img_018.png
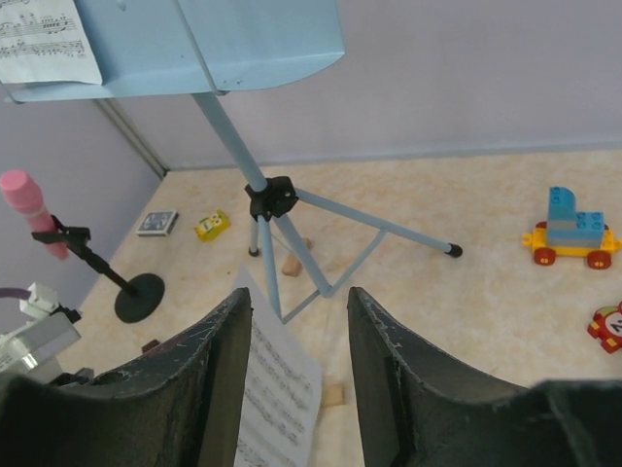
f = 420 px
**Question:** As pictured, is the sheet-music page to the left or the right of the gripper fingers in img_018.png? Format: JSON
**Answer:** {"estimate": "left"}

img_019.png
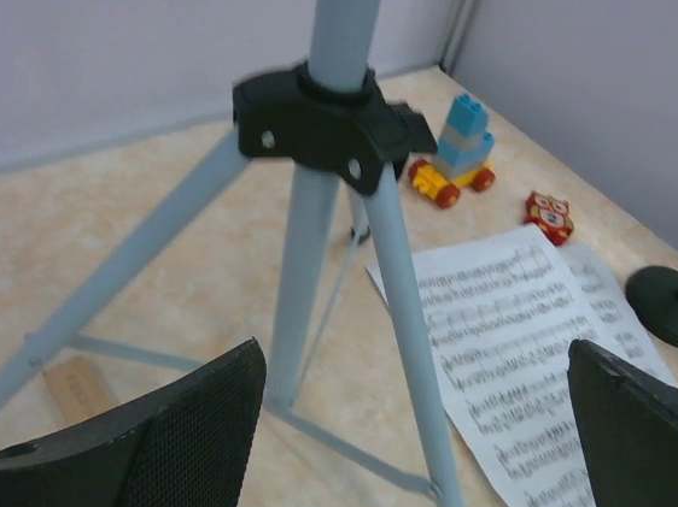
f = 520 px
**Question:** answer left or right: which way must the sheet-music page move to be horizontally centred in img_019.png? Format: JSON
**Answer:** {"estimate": "left"}

